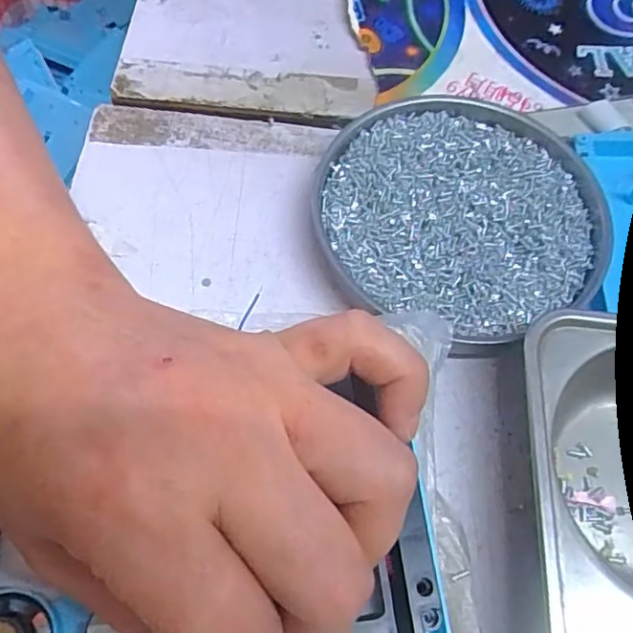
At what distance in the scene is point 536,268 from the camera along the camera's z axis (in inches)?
10.80

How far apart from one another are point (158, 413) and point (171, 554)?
0.029 meters

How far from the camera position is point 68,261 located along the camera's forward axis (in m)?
0.176

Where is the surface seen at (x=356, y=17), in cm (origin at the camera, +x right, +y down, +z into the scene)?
(2.3, -17.4, 34.5)

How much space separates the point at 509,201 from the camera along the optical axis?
290 mm

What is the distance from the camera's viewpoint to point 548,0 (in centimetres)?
36.1

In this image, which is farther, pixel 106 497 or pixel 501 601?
pixel 501 601

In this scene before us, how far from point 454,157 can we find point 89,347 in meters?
0.221

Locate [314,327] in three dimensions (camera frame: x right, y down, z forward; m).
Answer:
(-0.001, 0.003, 0.160)

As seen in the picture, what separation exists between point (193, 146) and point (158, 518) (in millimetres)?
238

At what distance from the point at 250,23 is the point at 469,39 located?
0.129m

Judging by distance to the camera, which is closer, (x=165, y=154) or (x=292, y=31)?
(x=165, y=154)

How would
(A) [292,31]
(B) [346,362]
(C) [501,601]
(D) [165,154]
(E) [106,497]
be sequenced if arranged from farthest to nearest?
(A) [292,31], (D) [165,154], (C) [501,601], (B) [346,362], (E) [106,497]

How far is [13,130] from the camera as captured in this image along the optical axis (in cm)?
20.0

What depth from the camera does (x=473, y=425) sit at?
25.5 cm

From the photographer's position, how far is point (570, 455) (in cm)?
24.5

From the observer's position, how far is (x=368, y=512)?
139 mm

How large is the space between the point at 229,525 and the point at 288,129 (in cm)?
24.6

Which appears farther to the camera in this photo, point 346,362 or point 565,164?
point 565,164

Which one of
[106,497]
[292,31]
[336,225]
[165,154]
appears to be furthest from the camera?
[292,31]

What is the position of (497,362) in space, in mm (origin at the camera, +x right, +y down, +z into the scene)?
(82, 21, 267)

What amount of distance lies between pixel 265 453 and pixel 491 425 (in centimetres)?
15.1

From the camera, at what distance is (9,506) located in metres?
0.136
